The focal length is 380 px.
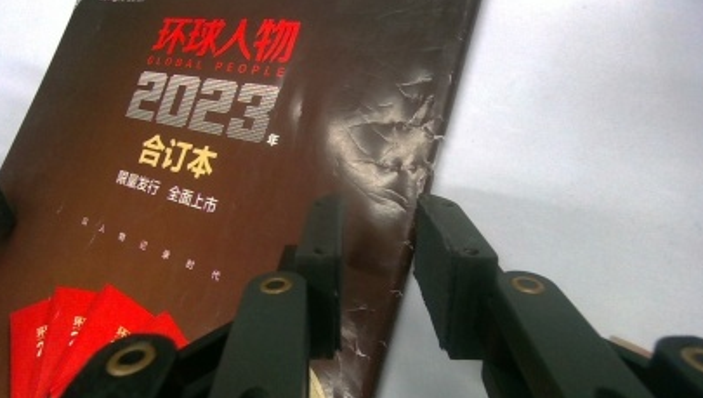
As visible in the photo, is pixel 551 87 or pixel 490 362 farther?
pixel 551 87

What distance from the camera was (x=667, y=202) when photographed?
0.300 feet

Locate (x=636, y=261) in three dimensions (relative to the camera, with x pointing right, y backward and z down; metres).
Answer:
(0.068, -0.091, 0.015)

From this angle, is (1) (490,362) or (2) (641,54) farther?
(2) (641,54)

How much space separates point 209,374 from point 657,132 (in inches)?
4.56

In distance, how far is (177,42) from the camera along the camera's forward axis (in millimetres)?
168

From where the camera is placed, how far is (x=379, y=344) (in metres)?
0.106

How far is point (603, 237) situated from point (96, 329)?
0.576 feet

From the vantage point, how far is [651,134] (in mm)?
96

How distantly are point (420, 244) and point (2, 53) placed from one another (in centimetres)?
29.1

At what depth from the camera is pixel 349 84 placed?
129mm

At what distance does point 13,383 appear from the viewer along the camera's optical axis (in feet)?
0.507

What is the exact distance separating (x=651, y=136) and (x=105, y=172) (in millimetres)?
198

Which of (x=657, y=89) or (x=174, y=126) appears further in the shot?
(x=174, y=126)

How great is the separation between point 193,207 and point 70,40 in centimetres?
14.1

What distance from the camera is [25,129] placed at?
0.643 feet

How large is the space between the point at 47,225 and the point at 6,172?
53 mm

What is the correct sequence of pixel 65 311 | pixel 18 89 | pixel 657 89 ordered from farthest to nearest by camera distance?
pixel 18 89
pixel 65 311
pixel 657 89

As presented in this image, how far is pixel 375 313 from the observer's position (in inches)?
4.25

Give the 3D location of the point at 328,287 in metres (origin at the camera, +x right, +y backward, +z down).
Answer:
(-0.004, -0.072, 0.017)

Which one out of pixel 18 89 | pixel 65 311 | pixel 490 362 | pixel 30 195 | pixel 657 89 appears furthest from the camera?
pixel 18 89

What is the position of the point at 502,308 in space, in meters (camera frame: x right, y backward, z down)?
(0.026, -0.064, 0.019)

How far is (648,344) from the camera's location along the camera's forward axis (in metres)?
0.086
